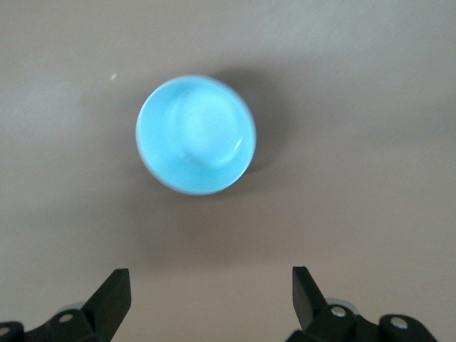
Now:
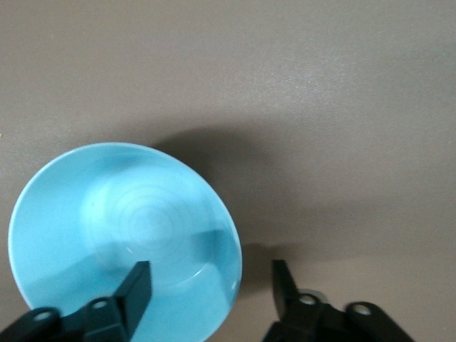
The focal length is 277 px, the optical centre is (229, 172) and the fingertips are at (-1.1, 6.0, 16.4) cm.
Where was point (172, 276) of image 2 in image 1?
[216, 157]
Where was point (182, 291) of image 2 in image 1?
[224, 165]
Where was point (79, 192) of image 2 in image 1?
[166, 109]
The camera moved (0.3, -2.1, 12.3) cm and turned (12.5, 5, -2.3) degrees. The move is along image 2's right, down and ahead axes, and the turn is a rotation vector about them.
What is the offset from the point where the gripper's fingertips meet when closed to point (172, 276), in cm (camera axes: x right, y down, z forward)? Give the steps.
Match in image 1: (216, 157)
Lens distortion: small
Without the rotation = (216, 157) rotated by (-12.5, -5, 2.3) degrees = (191, 217)
Parallax in y = 217 - 276 = -59 px
Pixels from centre = 217 - 172 = 45 px
Depth = (focal length * move down - pixels from centre * move ahead) / parallax = (277 * (-2.1) - 45 * 12.3) / (-59) = (-581.7 - 553.5) / (-59) = -1135.2 / (-59) = 19.2 cm
Right of the camera = (x - centre x) * depth / focal length = (172 - 229) * 19.2 / 277 = -4.0 cm
Down from the camera = (y - centre y) * depth / focal length = (276 - 172) * 19.2 / 277 = 7.2 cm
Offset = (right, down, depth) - fingertips = (-4.0, 7.2, 19.2) - (-1.1, 6.0, 16.4) = (-2.9, 1.2, 2.8) cm
Between the fingers? no
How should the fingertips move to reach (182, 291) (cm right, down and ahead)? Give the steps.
Match in image 1: (224, 165)
Lens distortion: small
Without the rotation = (224, 165) rotated by (-12.5, -5, 2.3) degrees = (198, 226)
Parallax in y = 226 - 291 = -65 px
Pixels from centre = 226 - 172 = 54 px
Depth = (focal length * move down - pixels from centre * move ahead) / parallax = (277 * (-2.1) - 54 * 12.3) / (-65) = (-581.7 - 664.2) / (-65) = -1245.9 / (-65) = 19.2 cm
Right of the camera = (x - centre x) * depth / focal length = (182 - 229) * 19.2 / 277 = -3.3 cm
Down from the camera = (y - centre y) * depth / focal length = (291 - 172) * 19.2 / 277 = 8.2 cm
Offset = (right, down, depth) - fingertips = (-3.3, 8.2, 19.2) - (-1.1, 6.0, 16.4) = (-2.2, 2.2, 2.8) cm
Between the fingers? no
